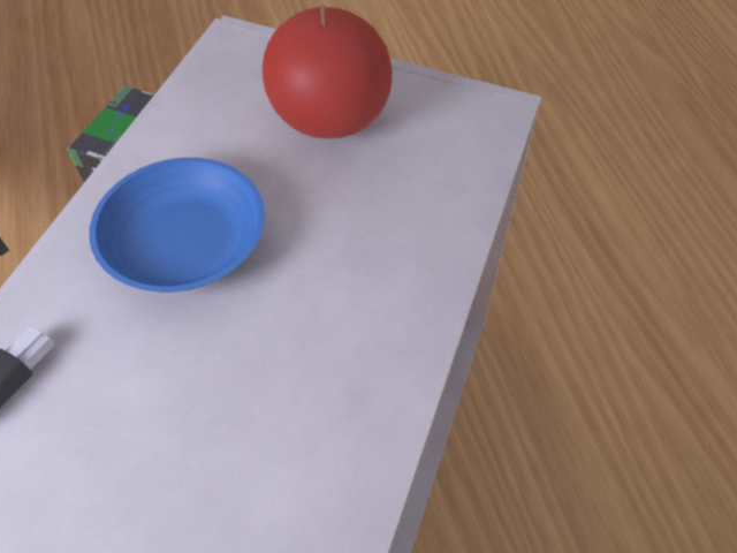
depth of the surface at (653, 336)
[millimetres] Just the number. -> 648
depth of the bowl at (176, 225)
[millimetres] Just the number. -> 366
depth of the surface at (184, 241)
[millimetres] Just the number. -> 361
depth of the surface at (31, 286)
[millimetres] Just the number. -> 351
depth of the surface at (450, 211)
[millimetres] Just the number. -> 376
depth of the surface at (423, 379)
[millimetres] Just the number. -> 321
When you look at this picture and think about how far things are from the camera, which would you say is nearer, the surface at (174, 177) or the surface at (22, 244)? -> surface at (174, 177)
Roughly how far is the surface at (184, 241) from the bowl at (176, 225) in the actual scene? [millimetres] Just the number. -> 12
